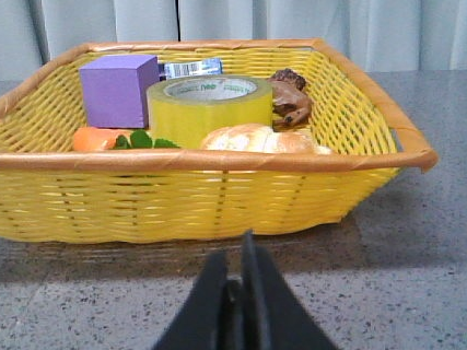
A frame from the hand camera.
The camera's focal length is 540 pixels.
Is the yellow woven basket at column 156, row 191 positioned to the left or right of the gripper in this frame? Left!
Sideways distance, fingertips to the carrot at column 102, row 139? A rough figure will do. About 9 cm to the left, I think.
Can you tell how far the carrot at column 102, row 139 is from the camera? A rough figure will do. 37 cm from the camera.
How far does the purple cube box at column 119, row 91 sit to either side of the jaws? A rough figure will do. Estimate: 11 cm to the left.
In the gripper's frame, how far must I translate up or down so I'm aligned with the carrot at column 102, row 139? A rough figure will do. The up/down move of the end effector in its own frame that lines it up with the carrot at column 102, row 139 is 6 cm down.
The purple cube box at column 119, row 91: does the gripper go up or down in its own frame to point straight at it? For pointing at the purple cube box at column 119, row 91, the required vertical shift in gripper coordinates is down.
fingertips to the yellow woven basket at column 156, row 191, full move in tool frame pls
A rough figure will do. The gripper should go 4 cm to the left, 5 cm down and 15 cm forward.
